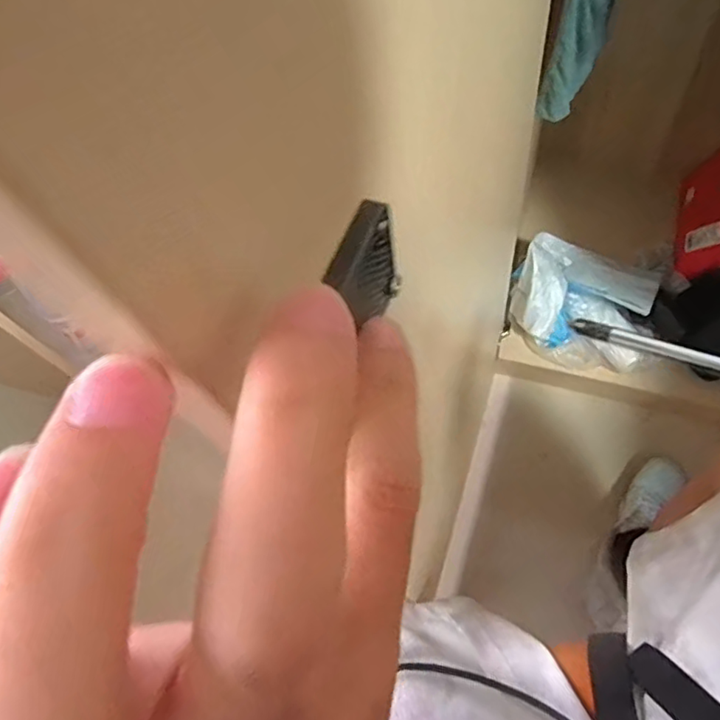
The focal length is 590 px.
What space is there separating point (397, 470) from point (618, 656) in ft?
1.612

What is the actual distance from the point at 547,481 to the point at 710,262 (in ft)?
1.561

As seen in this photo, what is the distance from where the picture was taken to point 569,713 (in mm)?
503

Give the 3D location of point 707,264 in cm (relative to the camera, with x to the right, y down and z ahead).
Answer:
(60.6, -16.8, 96.3)

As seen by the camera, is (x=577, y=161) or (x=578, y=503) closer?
(x=578, y=503)

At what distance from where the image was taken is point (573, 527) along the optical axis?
1.025 m

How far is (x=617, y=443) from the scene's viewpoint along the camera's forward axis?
3.346ft

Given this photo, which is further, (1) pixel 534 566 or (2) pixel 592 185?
(2) pixel 592 185

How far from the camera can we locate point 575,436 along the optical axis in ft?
3.432

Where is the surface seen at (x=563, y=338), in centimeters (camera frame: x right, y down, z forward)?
(34.6, -4.1, 97.3)

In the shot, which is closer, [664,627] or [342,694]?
[342,694]

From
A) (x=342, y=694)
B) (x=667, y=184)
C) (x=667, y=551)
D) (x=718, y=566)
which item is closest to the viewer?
(x=342, y=694)

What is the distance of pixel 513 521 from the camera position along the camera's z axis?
3.411 ft

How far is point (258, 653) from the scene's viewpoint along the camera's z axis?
0.076 m

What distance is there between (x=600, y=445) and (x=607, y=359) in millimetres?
160

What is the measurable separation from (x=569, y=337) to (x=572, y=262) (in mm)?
135

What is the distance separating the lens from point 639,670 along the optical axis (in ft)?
1.588

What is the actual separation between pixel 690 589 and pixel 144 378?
58.3 centimetres

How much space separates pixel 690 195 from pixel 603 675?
92.7 cm

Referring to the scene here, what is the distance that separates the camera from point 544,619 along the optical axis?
98.5 cm

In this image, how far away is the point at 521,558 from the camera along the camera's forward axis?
1020 millimetres

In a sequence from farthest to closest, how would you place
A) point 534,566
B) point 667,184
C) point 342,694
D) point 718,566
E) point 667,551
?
point 667,184 > point 534,566 > point 667,551 > point 718,566 > point 342,694

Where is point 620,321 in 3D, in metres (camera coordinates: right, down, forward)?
(0.445, -0.069, 0.965)
